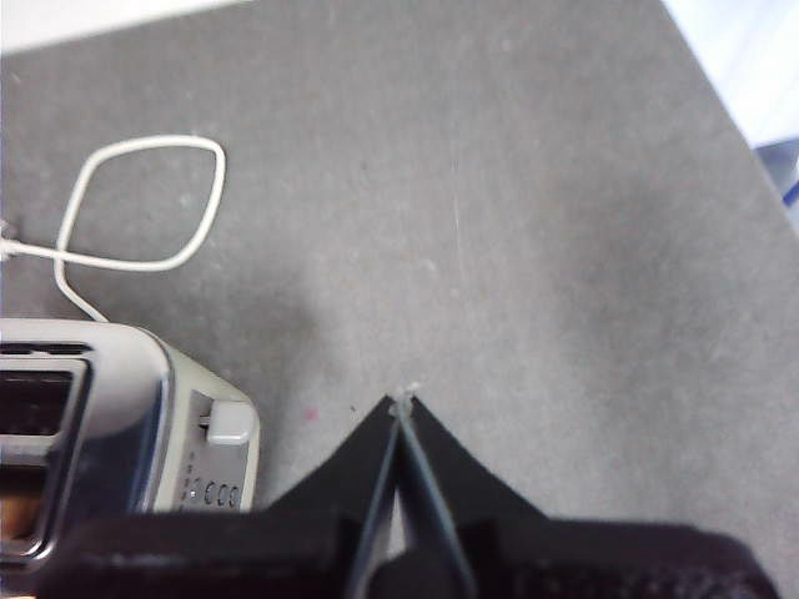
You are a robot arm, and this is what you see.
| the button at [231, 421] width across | 2.8 centimetres |
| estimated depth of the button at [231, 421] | 35.3 centimetres |
